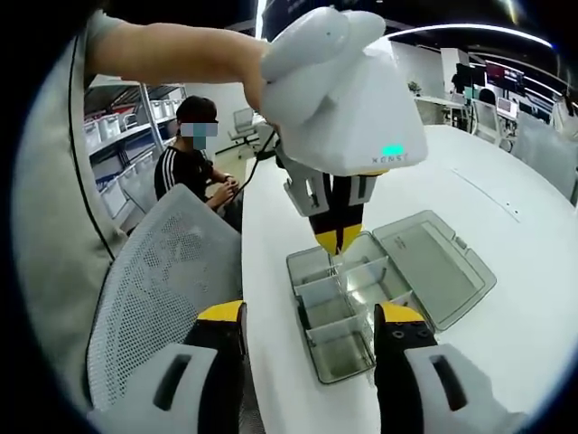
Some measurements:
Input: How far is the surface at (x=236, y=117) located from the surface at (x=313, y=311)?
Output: 3881 mm.
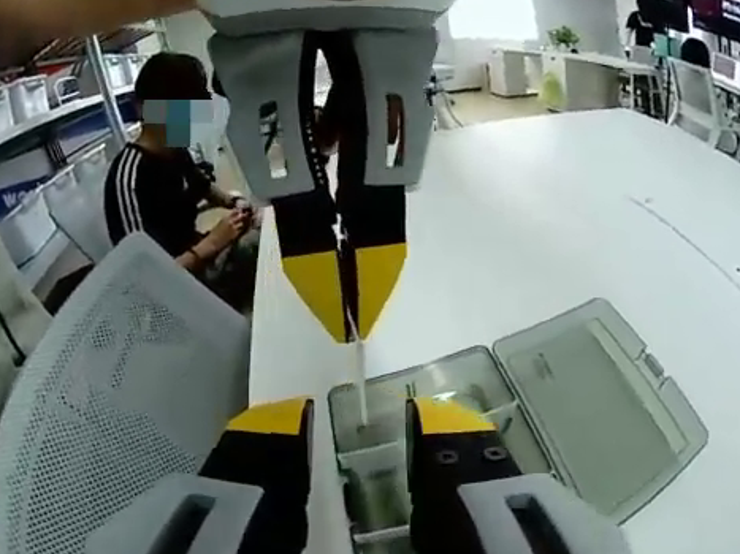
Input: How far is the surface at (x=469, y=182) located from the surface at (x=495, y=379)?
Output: 388 mm.
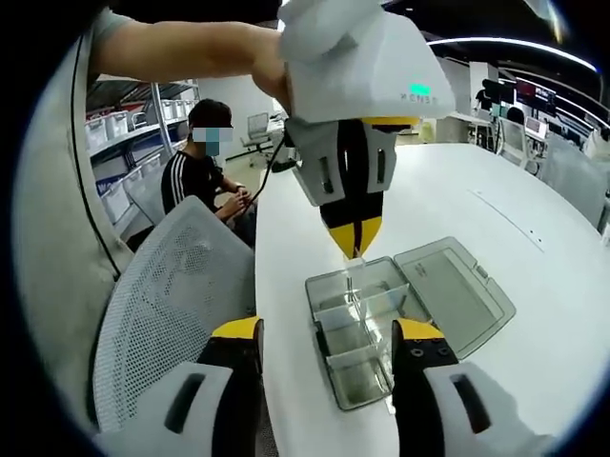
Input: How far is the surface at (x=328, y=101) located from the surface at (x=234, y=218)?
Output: 902 mm.
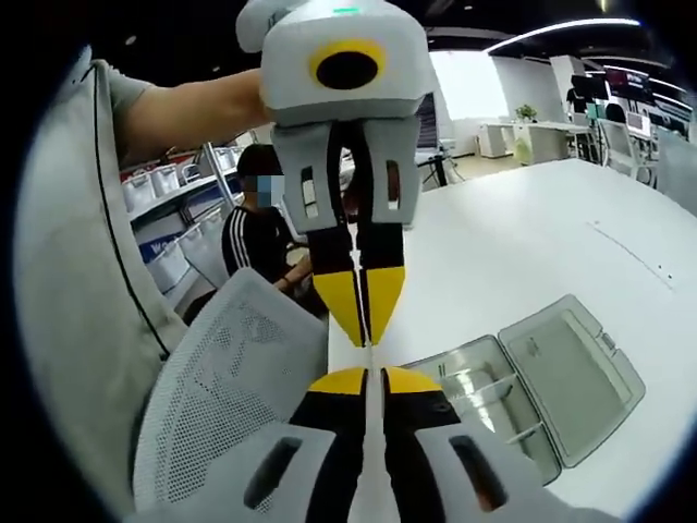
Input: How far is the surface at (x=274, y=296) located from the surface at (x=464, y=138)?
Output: 4839 mm.
